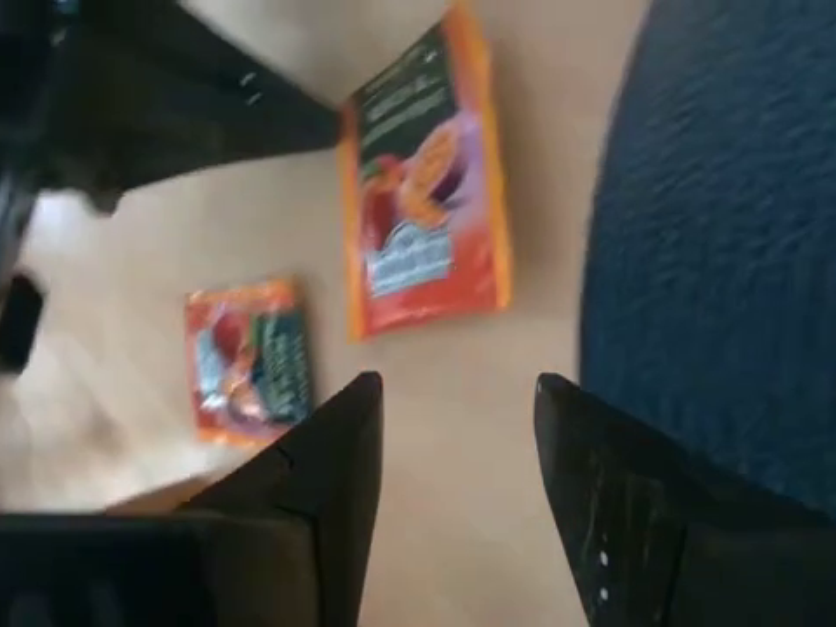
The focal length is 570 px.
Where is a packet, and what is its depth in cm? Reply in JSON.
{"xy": [431, 258], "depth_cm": 15.7}
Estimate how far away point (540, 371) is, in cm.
14.4
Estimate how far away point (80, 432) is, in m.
0.343
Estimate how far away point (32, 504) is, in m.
0.416
